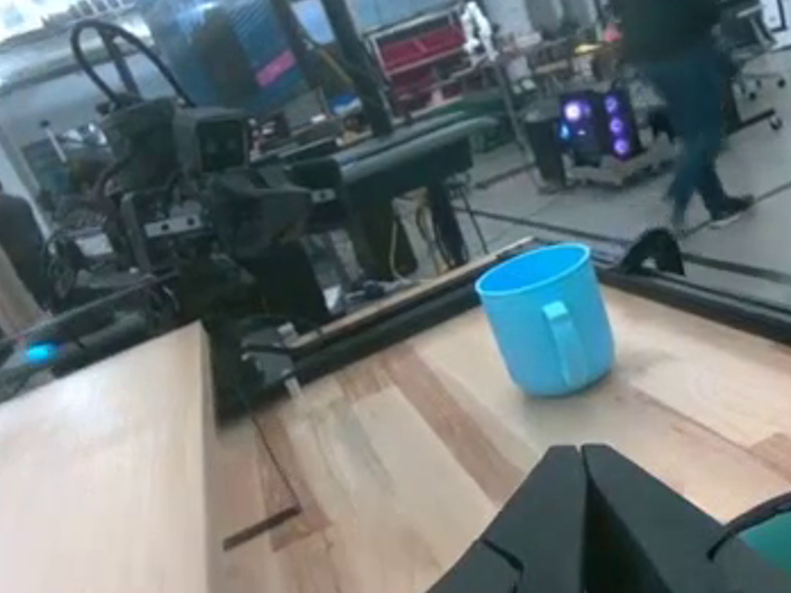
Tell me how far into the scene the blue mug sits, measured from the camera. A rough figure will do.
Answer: 488 mm
